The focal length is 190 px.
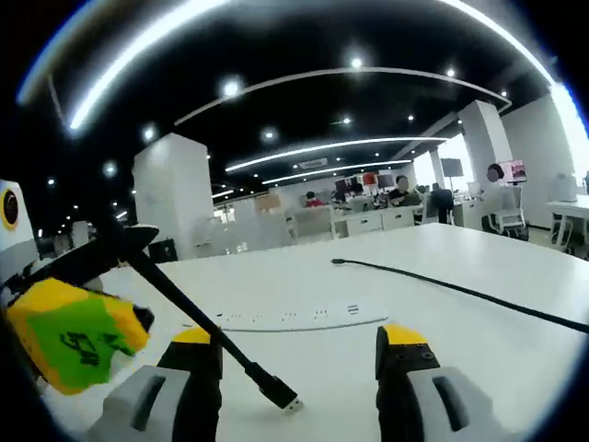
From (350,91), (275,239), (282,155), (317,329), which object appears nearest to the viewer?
(317,329)

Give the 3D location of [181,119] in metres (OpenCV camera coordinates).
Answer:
(-1.743, -1.713, 2.183)

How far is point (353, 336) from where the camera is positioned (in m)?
0.183

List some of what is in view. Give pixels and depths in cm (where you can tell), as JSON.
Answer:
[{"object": "white power strip", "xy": [294, 317], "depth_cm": 24.9}, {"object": "white desk", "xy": [487, 354]}]

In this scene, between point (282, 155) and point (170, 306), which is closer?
point (170, 306)

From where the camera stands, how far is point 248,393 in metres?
0.120

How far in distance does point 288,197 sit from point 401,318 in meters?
5.434

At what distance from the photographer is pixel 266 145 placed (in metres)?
4.499

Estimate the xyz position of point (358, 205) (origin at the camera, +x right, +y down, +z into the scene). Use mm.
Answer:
(987, -432, 3012)

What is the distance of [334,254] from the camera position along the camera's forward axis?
563 millimetres

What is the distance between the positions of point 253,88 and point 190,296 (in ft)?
8.618

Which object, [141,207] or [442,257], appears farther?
[141,207]

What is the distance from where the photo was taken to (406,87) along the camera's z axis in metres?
2.283

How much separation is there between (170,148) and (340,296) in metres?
2.972

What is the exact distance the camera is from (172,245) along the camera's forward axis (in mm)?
2224

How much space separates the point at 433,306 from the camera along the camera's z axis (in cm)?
18.9

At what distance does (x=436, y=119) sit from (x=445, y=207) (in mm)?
3636

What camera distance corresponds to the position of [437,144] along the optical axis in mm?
4582
